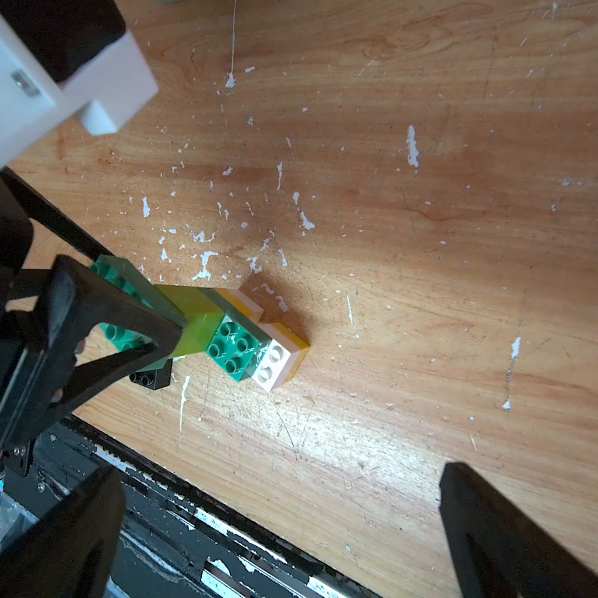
Moving straight along its axis, the tool tip reaches the level of the giraffe at pixel (232, 337) after 5.0 inches.
